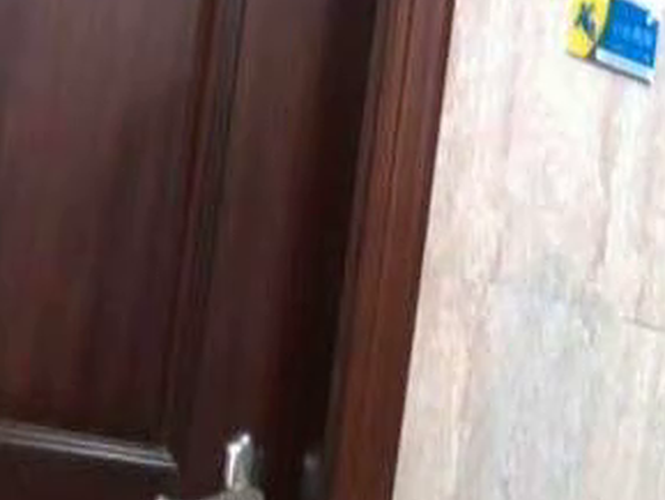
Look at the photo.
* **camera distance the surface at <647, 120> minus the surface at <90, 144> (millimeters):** 176
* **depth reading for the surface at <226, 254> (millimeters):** 804
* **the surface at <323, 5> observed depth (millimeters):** 857
